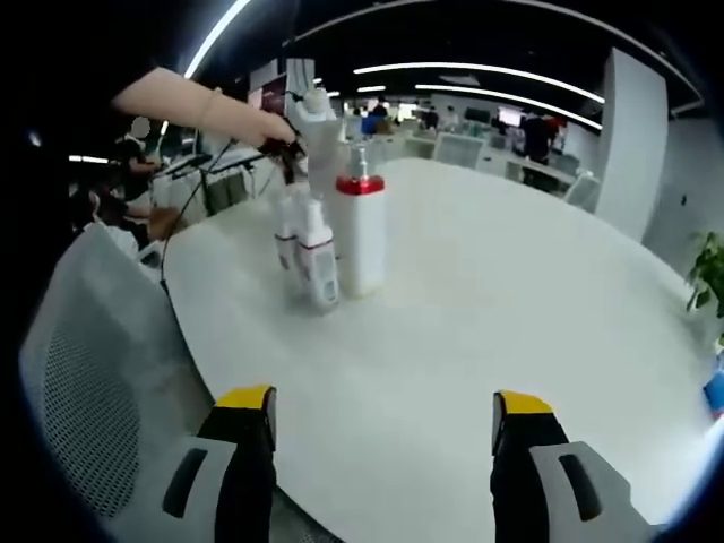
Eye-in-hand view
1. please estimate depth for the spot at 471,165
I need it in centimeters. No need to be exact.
Somewhere near 174 cm.
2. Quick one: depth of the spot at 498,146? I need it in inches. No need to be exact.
120 in from the camera.
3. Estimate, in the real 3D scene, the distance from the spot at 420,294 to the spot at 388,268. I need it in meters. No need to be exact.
Best guess: 0.06 m.
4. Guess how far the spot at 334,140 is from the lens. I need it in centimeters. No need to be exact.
I'd estimate 19 cm.
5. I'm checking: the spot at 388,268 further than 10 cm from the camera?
Yes.
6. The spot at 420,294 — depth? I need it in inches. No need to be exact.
That's 11 in.
